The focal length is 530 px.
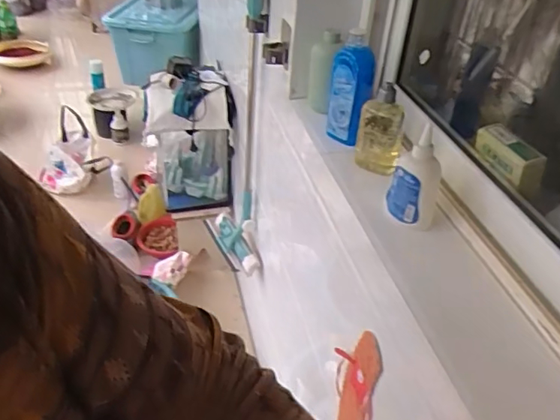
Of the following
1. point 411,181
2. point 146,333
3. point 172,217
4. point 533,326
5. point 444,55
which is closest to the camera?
point 146,333

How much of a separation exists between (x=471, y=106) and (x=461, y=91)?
36 mm

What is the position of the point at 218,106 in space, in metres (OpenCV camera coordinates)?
(-0.185, -0.309, 1.599)

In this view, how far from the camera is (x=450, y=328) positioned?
0.62 metres

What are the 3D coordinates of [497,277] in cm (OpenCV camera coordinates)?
(26.1, 8.2, 64.3)

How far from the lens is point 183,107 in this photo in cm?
151.4

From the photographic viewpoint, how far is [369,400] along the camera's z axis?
0.75 m

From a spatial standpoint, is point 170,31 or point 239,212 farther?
point 170,31

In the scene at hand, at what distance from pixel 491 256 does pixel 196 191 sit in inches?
49.00

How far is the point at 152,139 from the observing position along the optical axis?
203.6cm

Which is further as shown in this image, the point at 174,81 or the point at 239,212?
the point at 239,212

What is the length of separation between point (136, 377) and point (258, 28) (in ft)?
3.08

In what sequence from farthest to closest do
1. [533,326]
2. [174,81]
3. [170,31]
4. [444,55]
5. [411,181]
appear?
1. [170,31]
2. [174,81]
3. [444,55]
4. [411,181]
5. [533,326]

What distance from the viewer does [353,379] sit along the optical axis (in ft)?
2.60

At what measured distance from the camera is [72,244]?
275 millimetres

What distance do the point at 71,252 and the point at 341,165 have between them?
611 mm

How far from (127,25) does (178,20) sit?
0.20 metres

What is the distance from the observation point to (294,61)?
100.3 cm

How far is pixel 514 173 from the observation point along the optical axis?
74.7cm

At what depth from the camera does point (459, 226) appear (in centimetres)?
71.2

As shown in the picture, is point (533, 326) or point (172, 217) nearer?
point (533, 326)

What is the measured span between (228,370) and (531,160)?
55.9 centimetres

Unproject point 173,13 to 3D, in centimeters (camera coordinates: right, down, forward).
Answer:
(-43.8, -81.2, 220.3)
